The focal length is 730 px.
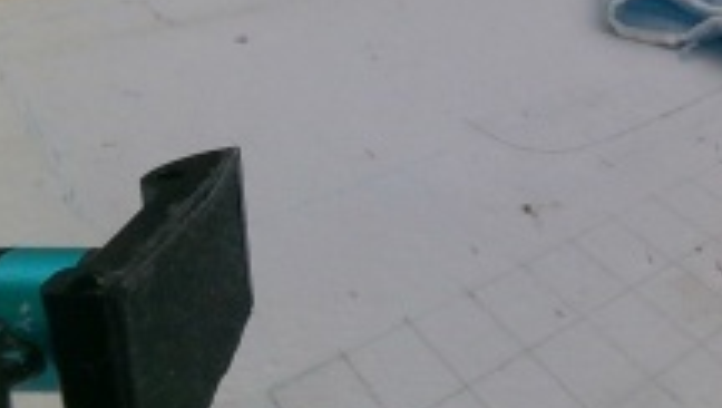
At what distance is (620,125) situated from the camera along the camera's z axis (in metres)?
0.265

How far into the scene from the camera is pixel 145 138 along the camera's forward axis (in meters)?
0.254

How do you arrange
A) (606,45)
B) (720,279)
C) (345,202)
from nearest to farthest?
(720,279)
(345,202)
(606,45)

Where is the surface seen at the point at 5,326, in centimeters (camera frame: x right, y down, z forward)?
(-3.6, 1.2, 7.8)

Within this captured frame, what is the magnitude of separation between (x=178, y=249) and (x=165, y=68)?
0.751 feet

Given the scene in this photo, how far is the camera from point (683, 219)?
0.729 feet

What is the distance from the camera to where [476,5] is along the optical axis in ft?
1.158

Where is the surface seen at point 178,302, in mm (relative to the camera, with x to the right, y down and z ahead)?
(-19, 11, 81)

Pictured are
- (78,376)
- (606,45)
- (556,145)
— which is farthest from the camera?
(606,45)

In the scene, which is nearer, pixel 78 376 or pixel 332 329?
pixel 78 376

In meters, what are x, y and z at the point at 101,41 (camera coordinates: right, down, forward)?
(-0.107, -0.068, 0.311)

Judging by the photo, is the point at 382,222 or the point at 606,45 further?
the point at 606,45

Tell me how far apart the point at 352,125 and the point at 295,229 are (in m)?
0.059

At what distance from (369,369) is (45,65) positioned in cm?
19.6

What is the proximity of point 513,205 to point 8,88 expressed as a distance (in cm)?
19.1

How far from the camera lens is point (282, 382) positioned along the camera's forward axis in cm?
17.4

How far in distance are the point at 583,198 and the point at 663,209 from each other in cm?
2.6

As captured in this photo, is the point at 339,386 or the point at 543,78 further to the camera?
the point at 543,78

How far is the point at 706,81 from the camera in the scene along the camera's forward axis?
29.5cm

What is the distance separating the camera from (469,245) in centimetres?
21.2

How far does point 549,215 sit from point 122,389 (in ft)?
0.565

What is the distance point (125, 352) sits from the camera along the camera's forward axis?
2.82 inches

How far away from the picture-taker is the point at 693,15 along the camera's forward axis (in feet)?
1.055
